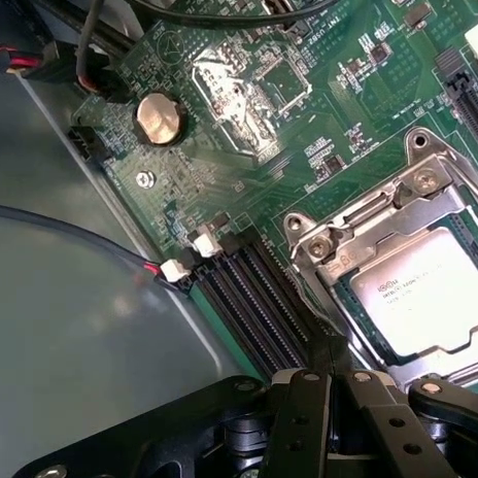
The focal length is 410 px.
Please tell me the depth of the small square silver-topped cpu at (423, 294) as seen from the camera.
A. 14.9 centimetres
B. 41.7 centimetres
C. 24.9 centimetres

A. 14.9 centimetres

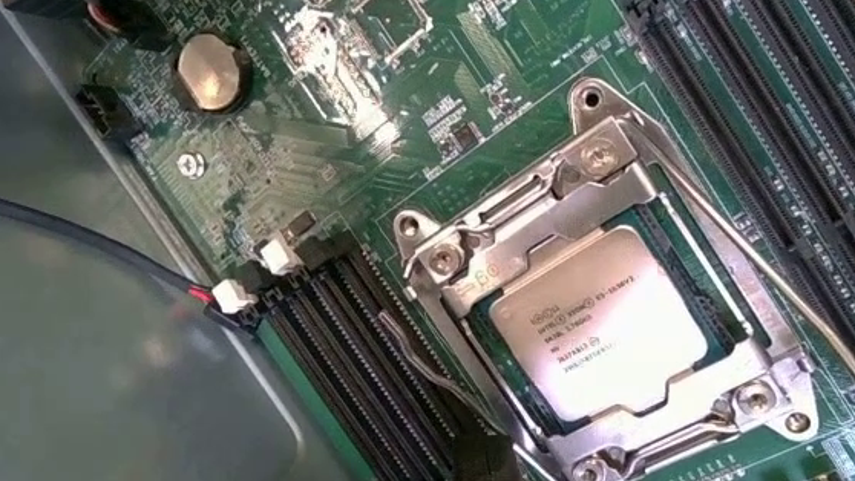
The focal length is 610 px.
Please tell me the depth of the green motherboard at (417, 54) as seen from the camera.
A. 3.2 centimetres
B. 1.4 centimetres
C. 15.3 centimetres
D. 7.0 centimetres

C. 15.3 centimetres

